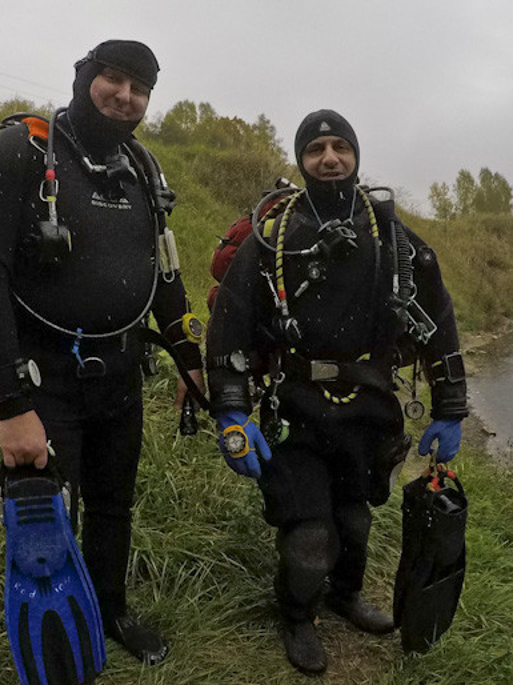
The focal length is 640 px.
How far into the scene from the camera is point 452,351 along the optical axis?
2719 mm

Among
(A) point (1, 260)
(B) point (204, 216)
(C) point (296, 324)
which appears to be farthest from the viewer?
(B) point (204, 216)

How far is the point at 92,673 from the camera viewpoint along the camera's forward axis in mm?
2237

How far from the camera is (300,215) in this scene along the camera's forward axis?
2.66m

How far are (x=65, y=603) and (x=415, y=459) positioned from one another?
4226 millimetres

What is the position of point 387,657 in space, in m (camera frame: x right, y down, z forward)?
(0.57, 1.38, 2.85)

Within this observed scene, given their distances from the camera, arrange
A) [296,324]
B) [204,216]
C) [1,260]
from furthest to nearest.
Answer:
[204,216]
[296,324]
[1,260]

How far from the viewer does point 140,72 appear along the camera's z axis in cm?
223

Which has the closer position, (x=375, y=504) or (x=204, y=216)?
(x=375, y=504)

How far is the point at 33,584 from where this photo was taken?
2119 millimetres

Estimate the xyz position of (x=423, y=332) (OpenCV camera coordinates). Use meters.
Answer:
(0.68, -0.04, 2.65)

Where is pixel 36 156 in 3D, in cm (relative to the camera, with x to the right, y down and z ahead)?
(-72, -61, 207)

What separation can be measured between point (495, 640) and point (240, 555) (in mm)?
1274

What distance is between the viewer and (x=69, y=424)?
2.23 metres

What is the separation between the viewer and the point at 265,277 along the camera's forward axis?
102 inches

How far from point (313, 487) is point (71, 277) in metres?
1.30

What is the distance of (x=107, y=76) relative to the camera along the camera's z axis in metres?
2.21

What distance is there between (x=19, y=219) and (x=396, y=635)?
2.46 m

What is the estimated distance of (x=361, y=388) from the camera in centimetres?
261

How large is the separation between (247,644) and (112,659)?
1.91ft

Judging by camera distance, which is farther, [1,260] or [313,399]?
[313,399]

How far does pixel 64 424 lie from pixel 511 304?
57.6 feet

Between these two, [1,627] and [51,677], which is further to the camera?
[1,627]
